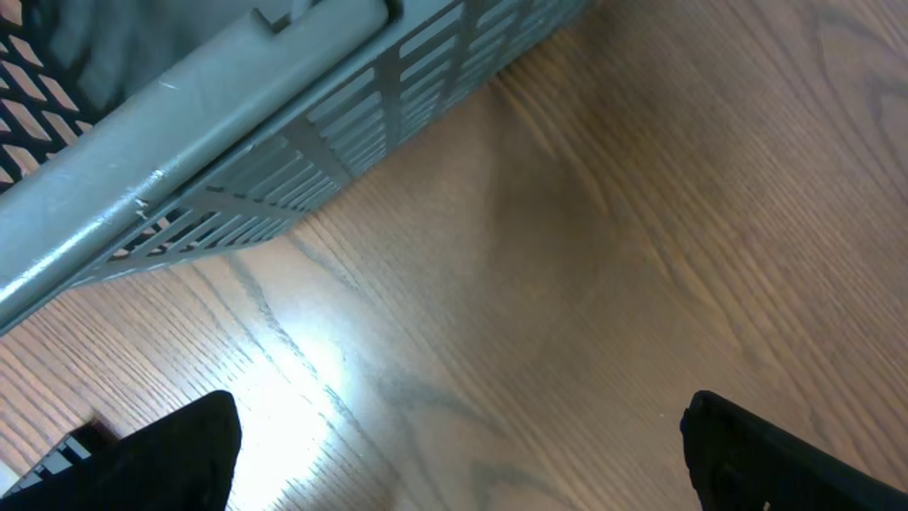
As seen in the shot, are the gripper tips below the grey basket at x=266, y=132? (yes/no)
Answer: yes
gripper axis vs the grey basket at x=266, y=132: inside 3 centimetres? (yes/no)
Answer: no
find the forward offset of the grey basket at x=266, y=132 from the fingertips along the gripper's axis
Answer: roughly 5.6 centimetres
